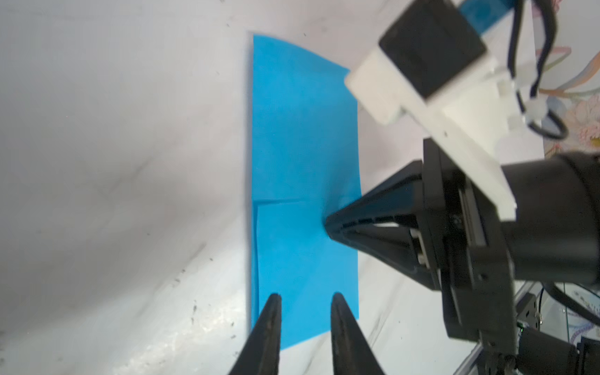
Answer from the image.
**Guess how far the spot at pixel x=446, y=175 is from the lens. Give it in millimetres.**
126 mm.

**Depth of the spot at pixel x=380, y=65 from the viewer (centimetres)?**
9.2 cm.

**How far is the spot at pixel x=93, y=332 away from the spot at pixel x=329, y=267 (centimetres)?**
14.1 cm.

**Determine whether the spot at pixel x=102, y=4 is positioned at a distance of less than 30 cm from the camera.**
Yes.

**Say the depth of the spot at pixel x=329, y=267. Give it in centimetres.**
18.9 cm.

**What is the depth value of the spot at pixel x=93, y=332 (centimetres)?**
11.9 cm.

